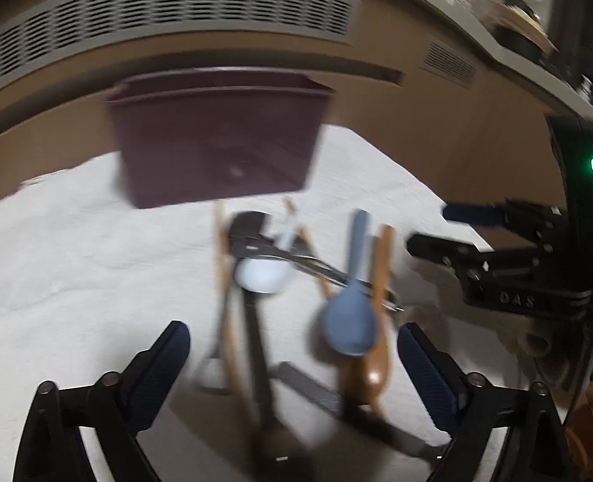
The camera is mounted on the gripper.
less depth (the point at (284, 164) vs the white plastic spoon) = the white plastic spoon
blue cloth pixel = not in view
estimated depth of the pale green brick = no pale green brick in view
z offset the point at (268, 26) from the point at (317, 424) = 12 cm
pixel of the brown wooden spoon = (376, 369)
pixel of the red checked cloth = not visible
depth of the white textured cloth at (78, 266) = 15 cm
